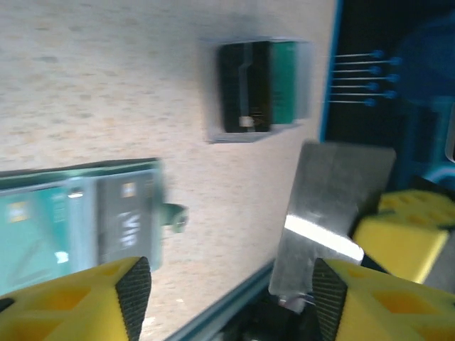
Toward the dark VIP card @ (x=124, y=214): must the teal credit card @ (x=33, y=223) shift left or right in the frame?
right
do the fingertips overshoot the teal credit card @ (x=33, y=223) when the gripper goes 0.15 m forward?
yep
